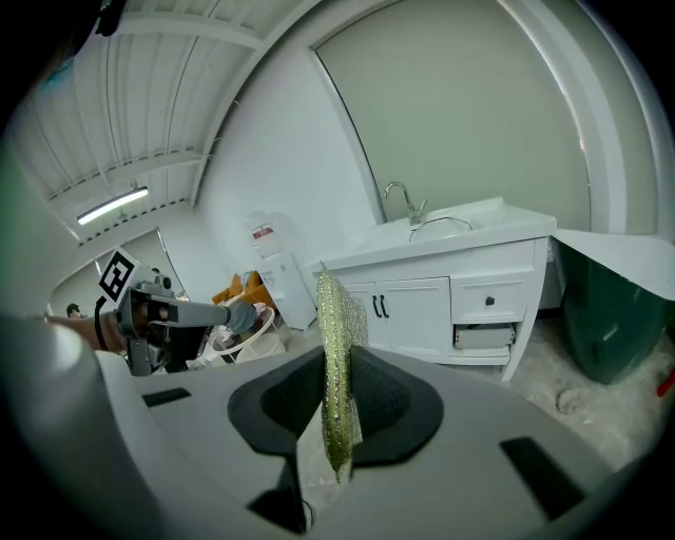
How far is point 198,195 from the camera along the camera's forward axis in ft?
8.922

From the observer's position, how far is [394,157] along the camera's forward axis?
0.922 metres

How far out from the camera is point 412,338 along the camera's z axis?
691 mm

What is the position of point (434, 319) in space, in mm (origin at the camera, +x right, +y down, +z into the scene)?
(395, 211, 591)

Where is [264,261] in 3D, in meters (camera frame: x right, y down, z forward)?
(-0.747, -0.073, 1.506)

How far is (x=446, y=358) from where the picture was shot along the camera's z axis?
0.634m

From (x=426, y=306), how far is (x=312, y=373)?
629mm

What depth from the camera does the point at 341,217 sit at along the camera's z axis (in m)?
1.168

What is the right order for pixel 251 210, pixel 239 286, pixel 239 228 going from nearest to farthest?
pixel 251 210, pixel 239 228, pixel 239 286

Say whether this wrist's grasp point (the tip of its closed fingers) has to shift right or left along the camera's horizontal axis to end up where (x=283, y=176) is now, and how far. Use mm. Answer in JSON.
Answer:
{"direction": "left", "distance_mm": 502}

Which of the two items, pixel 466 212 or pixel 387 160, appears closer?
pixel 466 212

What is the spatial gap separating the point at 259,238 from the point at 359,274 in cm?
120.8

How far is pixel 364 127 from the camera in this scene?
92.0cm

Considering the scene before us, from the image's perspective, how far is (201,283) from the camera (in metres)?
3.107

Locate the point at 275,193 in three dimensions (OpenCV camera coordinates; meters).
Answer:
(-0.622, -0.737, 1.428)

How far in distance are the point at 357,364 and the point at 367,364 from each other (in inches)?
0.43

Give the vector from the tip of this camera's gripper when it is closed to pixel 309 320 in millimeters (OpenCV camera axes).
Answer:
(-333, 545, 1667)

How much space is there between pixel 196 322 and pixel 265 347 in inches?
57.51

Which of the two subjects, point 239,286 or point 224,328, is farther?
point 239,286

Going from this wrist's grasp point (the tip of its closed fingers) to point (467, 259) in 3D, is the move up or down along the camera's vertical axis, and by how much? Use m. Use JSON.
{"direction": "up", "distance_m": 0.080}

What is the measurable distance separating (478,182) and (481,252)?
697 millimetres

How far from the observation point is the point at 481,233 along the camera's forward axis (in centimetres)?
38.1

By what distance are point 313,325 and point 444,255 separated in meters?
1.670

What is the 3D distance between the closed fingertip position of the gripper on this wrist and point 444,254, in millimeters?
520

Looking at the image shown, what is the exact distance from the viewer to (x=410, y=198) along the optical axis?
38.86 inches

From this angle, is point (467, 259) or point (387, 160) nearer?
point (467, 259)

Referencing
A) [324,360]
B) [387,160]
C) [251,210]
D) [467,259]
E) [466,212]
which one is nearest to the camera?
[324,360]
